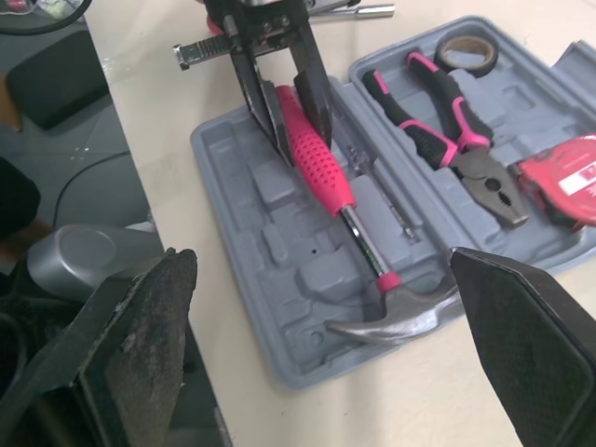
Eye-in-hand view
Compared with point (307, 121), is point (431, 362) farther from the camera? Write 1 for yes and 0 for no.
0

What's the depth of point (368, 51) in this frame, in centimetres? Digits only.
30.9

Looking at this photo, what's the depth of point (557, 207), in centimetres? Digits only.
19.7

how far away is point (178, 33) from the camera in this shot
Measure in centimetres. Digits only.
36.6

For this photo, is point (520, 300) or point (97, 268) closer to the camera?
point (520, 300)

I'm wondering how far point (178, 33) is from point (97, 268). Measure in centimetres. Digits only.
25.7

